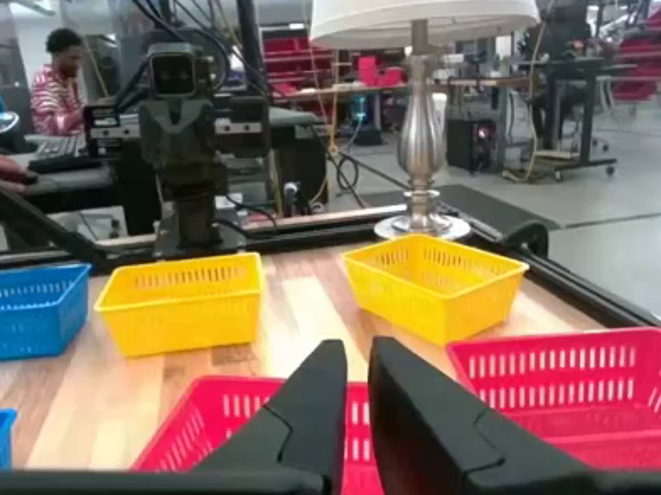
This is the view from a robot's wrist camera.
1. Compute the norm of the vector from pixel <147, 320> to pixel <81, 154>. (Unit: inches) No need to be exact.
approximately 27 in
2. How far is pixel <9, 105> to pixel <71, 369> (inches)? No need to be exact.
approximately 140 in
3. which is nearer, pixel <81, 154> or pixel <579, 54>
pixel <81, 154>
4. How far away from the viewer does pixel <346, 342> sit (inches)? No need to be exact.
approximately 20 in
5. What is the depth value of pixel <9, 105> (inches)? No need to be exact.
approximately 133 in
